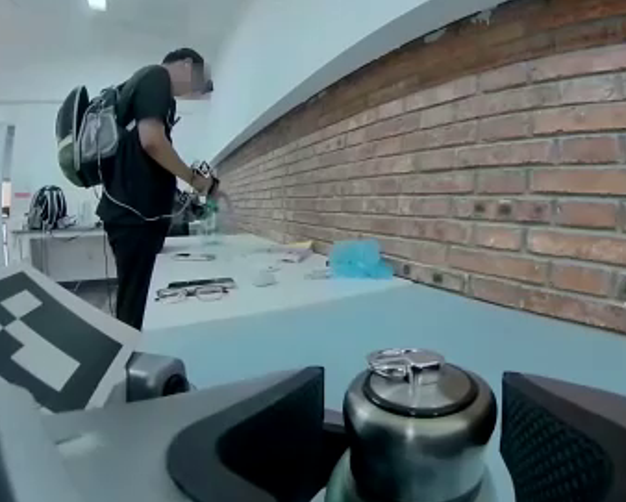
Question: If I'm looking through this camera, how far away is the lid at pixel [419, 425], in cm? Reply in plain English.
Answer: The estimated depth of the lid at pixel [419, 425] from the camera is 6.5 centimeters.

Question: Which is nearest the camera out of point [452, 219] and the teal cloth at pixel [362, 262]? Reply in plain English.
Answer: Between point [452, 219] and the teal cloth at pixel [362, 262], the one more in the foreground is point [452, 219].

Question: closer to camera: point [193, 336] or point [430, 226]? Reply in plain English.
Answer: Comparing point [193, 336] and point [430, 226], the smaller distance from the camera belongs to point [193, 336].

